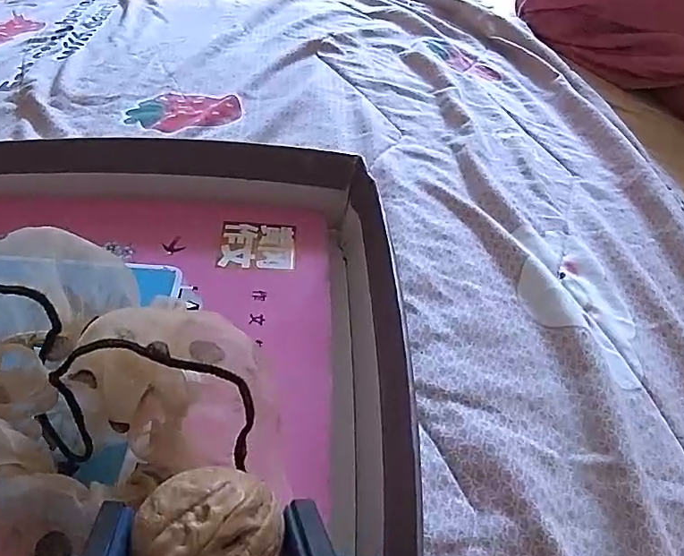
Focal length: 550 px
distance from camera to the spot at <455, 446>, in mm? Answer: That's 169 mm.
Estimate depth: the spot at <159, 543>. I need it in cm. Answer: The camera is 9.1 cm from the spot at <159, 543>.
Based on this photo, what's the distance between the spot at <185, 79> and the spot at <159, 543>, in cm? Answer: It comes to 34.9 cm.
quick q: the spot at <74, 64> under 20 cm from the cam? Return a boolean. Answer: false
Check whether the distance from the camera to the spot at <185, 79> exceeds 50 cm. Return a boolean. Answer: false
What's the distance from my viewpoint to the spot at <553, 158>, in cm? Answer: Estimated at 36.0 cm.
